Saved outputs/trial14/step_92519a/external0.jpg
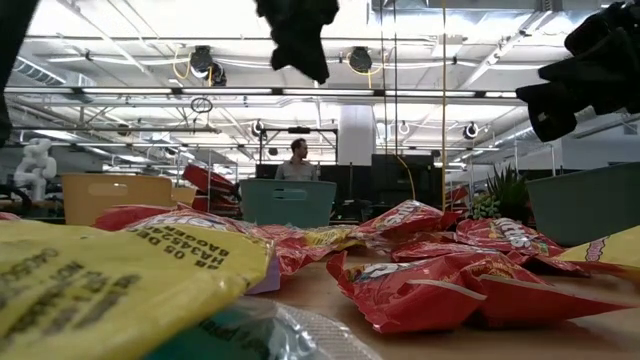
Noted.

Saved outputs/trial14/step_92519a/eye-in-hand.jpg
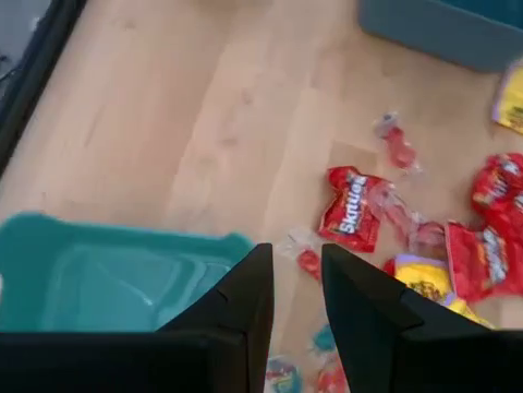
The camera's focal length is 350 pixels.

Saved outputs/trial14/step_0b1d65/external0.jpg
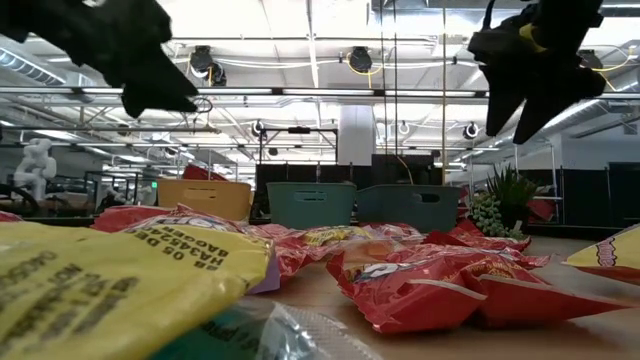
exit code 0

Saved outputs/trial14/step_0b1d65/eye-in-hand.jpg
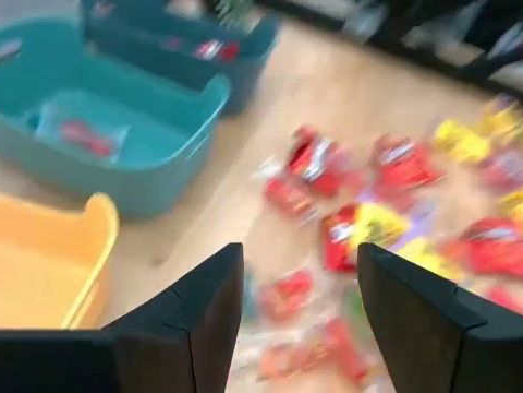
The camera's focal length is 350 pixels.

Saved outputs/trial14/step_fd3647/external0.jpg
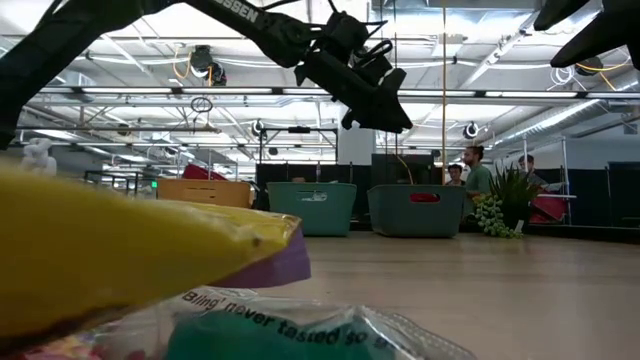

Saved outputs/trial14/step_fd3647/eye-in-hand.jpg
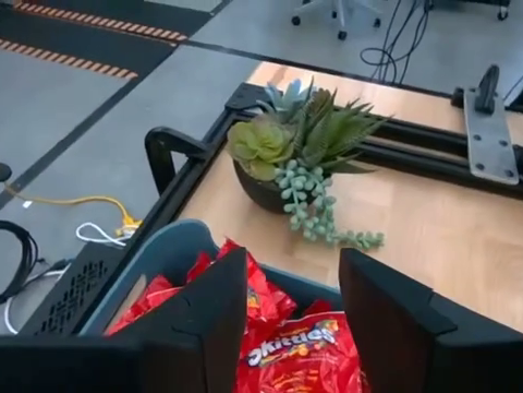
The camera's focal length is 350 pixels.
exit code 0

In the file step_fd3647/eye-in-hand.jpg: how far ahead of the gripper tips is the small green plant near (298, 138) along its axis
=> 20.6 cm
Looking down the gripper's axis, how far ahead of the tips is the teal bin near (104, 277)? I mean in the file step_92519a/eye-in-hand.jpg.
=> 18.1 cm
